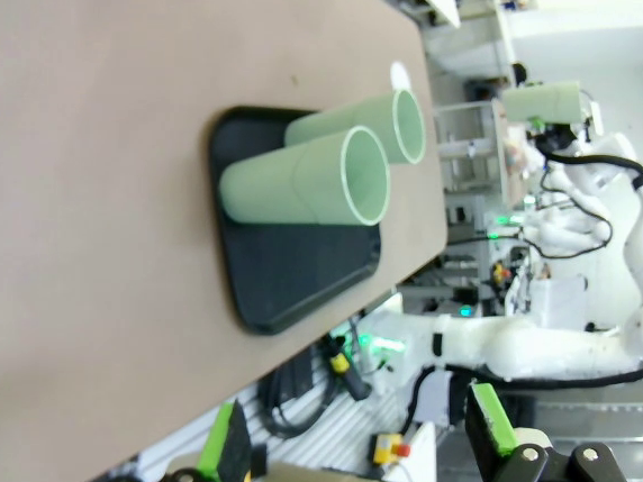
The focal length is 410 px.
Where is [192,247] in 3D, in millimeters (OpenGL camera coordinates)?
(-126, -6, -389)

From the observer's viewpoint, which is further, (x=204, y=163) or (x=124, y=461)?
(x=204, y=163)

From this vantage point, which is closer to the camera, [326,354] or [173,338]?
[173,338]

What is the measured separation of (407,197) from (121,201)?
616 mm

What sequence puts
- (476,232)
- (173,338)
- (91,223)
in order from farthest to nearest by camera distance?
(476,232), (173,338), (91,223)

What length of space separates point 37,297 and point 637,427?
4.786m

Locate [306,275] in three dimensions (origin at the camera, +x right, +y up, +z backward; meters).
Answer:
(-0.020, -0.045, -0.534)

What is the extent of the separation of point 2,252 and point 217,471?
0.814ft

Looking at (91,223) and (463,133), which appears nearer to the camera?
(91,223)

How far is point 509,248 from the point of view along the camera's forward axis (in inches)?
87.03

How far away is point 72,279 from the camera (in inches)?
11.21

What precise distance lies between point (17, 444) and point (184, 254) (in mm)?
236

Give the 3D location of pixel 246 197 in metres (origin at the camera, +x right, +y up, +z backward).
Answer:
(-0.073, 0.043, -0.394)

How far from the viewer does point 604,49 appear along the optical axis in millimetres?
2986

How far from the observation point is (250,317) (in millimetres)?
448

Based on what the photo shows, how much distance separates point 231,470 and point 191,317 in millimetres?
281

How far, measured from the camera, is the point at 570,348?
28.01 inches

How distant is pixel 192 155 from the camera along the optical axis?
391mm

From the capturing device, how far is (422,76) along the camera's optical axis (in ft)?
3.118

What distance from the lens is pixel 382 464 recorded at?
0.932 m

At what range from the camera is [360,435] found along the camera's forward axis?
923 millimetres

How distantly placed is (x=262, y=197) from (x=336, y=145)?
0.308 ft

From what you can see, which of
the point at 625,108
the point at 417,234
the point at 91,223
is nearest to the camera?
the point at 91,223
